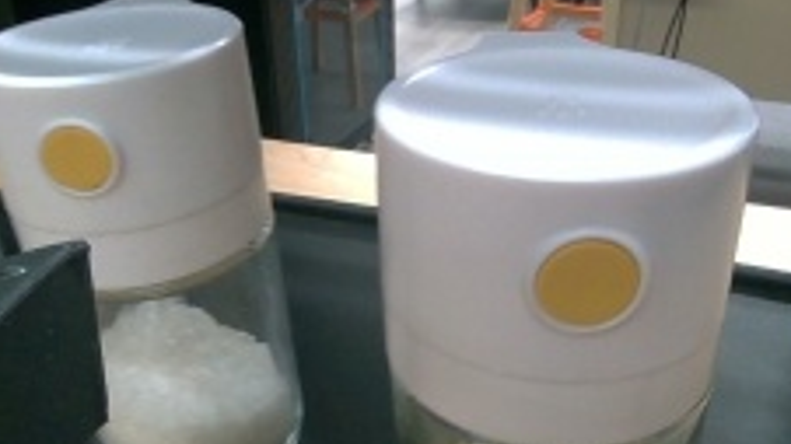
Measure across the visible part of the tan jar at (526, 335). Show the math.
Real size ≈ 5.2 cm
Edges: (386, 335), (715, 335)
Size in pixels = 715 - 386 = 329 px
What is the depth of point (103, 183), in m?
0.152
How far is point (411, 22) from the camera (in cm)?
323.9
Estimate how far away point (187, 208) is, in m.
0.162
